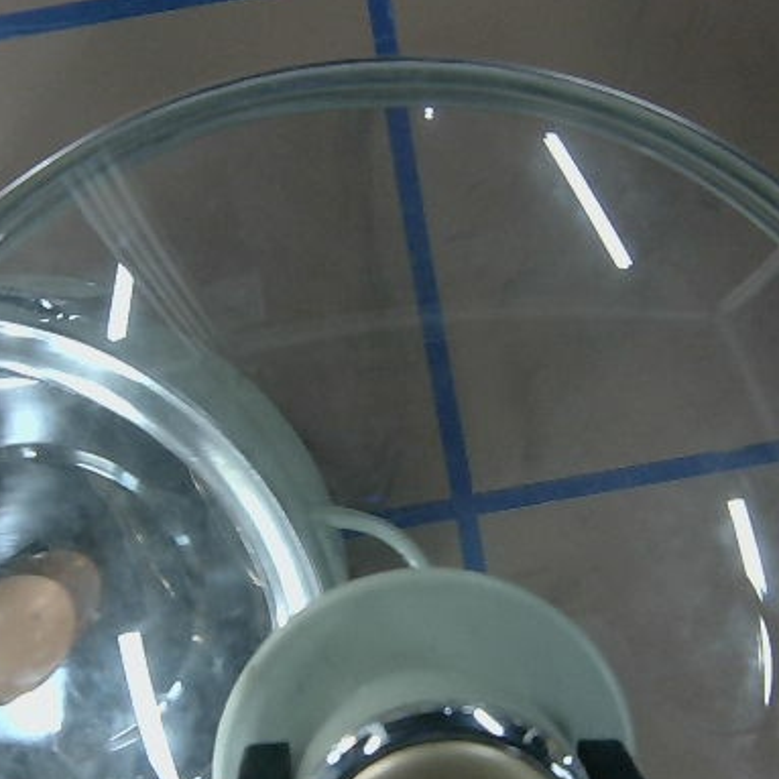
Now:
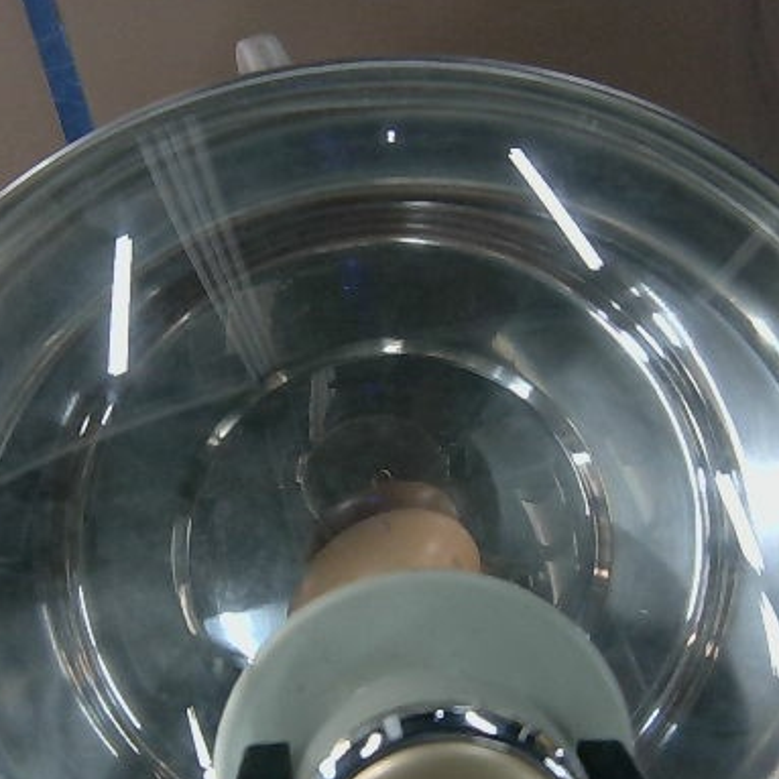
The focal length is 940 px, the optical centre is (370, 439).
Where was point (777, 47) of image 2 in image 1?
[385, 253]
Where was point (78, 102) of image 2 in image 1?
out of view
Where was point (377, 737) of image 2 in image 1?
moved
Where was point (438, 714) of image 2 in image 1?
moved
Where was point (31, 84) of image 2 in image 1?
out of view
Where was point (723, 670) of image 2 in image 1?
hidden
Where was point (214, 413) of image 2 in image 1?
out of view
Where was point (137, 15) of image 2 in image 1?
out of view
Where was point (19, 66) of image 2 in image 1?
out of view
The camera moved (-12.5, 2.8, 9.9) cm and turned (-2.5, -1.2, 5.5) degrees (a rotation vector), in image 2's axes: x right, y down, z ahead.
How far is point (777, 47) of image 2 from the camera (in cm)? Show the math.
Match in image 1: (385, 253)
Lens distortion: small
With the camera's turn undone = (385, 253) rotated by (2.5, 1.2, -5.5) degrees = (385, 208)
Shift in x = 385 − 777 = -392 px
Pixels from centre = 385 − 370 = 15 px
Depth = (focal length × move right − pixels from centre × move ahead) ÷ shift = (940 × (-12.5) − 15 × 9.9) ÷ (-392) = (-11750 − 148.5) ÷ (-392) = -11898.5 ÷ (-392) = 30.4 cm
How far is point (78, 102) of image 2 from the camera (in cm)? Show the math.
Match in image 1: out of view, so can't triangulate
Depth ≈ 30.3 cm
